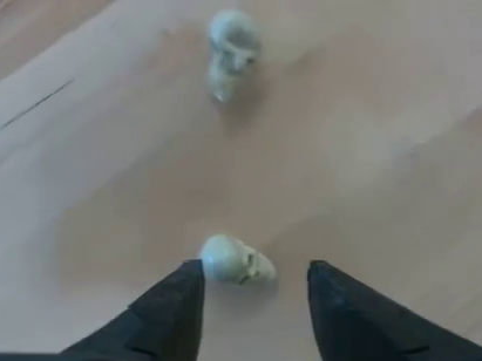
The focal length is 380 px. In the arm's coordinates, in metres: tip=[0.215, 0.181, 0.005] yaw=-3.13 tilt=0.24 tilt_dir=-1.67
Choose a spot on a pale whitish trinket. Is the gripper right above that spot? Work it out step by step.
Pale whitish trinket: at (231, 29)
Where the gripper would land: (256, 270)
Offset right in the picture ≈ -0.007 m
Offset up in the picture ≈ 0.073 m
Picture right, in the arm's axes = (cos(yaw), sin(yaw)) = (cos(-3.13), sin(-3.13)) = (-1.000, -0.012)
Picture up, in the arm's axes = (-sin(yaw), cos(yaw)) = (0.012, -1.000)
Move = offset right × picture right + offset up × picture up = -0.007 × (-1.000, -0.012) + 0.073 × (0.012, -1.000) = (0.008, -0.073) m
Target = tip + move = (0.215, 0.181) + (0.008, -0.073) = (0.223, 0.108) m
Distance to move = √(0.008² + (-0.073)²) = 0.073 m
Lined up (within 0.02 m)? 0.073 ≥ 0.02, so no
